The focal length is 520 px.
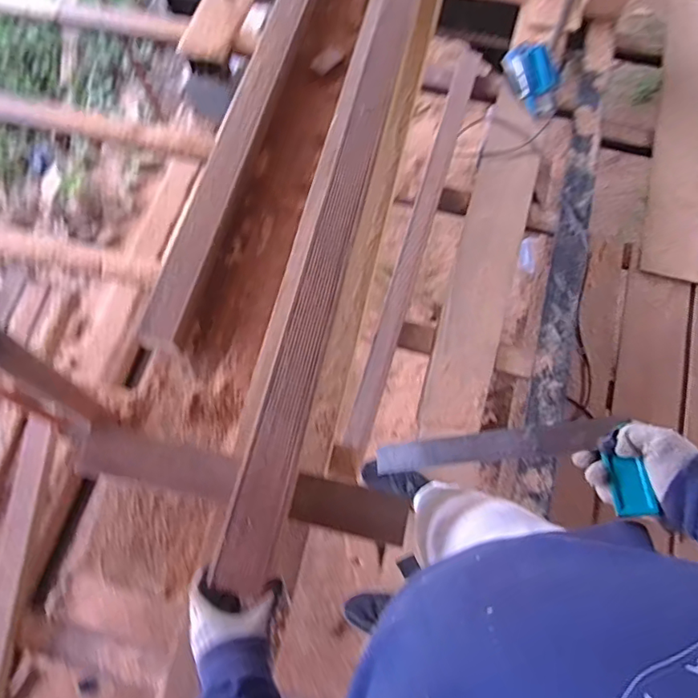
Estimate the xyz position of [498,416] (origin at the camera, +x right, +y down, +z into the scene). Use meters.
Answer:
(0.619, 0.281, 2.147)

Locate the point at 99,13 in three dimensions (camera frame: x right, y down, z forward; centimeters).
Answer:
(-109.5, -147.0, 225.0)

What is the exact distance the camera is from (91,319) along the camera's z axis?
8.221 ft

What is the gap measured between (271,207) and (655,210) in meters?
1.488

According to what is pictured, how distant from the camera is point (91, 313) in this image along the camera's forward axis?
252.9cm

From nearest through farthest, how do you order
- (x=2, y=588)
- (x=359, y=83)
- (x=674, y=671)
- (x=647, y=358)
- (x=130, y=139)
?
(x=674, y=671)
(x=359, y=83)
(x=2, y=588)
(x=647, y=358)
(x=130, y=139)

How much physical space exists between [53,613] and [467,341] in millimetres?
1327

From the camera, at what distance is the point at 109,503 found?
784 mm

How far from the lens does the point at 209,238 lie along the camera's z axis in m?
0.928

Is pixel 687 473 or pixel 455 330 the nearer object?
pixel 687 473

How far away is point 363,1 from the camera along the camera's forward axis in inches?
47.58

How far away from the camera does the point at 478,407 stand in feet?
4.714

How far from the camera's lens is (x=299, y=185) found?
1.006 metres

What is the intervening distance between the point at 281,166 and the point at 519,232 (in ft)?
3.061

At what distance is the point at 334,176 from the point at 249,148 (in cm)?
23.0

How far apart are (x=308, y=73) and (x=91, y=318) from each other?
73.72 inches

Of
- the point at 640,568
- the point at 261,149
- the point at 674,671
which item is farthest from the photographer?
the point at 261,149

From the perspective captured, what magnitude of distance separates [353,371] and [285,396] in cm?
68.7

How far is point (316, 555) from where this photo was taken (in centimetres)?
213.1

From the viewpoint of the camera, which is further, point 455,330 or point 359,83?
point 455,330

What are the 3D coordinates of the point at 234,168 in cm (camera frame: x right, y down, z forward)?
(-21.7, -34.2, 97.8)

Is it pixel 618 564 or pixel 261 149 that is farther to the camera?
pixel 261 149

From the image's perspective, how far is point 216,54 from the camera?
1.998m
